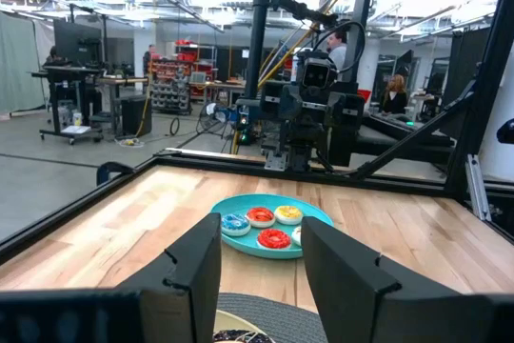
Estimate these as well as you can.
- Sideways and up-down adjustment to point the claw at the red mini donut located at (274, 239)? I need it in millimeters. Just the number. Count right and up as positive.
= (39, -173)
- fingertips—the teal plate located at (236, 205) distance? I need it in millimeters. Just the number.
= 415
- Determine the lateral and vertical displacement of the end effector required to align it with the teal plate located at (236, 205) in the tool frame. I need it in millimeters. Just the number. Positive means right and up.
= (-14, -172)
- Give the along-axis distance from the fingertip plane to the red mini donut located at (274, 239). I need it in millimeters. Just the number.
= 272
